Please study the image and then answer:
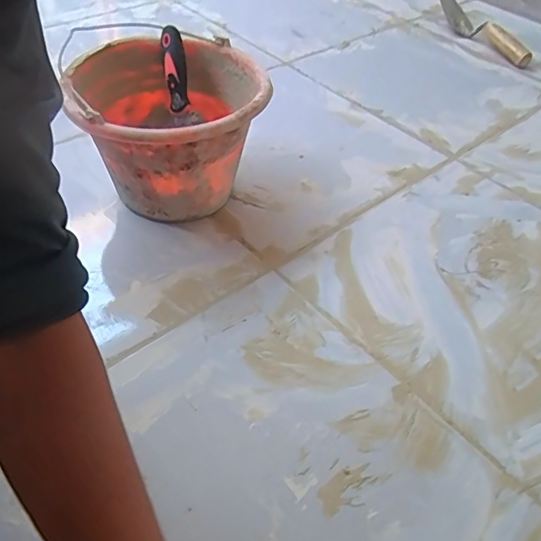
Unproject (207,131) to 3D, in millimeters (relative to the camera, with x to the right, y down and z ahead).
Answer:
(-66, -145, 520)

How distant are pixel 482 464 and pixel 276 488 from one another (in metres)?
0.198

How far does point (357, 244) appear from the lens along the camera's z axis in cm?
64.8

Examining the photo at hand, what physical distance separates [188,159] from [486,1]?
1137 millimetres

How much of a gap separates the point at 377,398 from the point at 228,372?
6.08 inches

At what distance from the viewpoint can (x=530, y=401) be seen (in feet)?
1.690

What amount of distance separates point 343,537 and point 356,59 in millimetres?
931

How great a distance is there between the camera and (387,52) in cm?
109.2

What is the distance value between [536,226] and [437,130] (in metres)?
0.255

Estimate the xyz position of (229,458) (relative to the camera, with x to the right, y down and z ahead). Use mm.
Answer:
(-38, 174, 443)

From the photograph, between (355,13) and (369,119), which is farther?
(355,13)

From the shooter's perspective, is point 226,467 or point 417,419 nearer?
point 226,467

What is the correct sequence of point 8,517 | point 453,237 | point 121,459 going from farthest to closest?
point 453,237, point 8,517, point 121,459

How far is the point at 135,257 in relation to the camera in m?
0.598

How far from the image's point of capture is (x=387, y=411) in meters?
0.490

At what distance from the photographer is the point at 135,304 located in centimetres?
55.1

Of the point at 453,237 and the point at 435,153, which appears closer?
the point at 453,237

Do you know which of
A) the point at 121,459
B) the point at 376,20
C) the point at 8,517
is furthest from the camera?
the point at 376,20

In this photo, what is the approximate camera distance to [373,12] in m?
1.217

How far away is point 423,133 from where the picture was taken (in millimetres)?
853

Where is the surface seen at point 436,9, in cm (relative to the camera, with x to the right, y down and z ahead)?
(39.9, -62.4, 122.2)

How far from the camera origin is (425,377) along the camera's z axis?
523mm

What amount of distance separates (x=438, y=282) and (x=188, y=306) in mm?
310
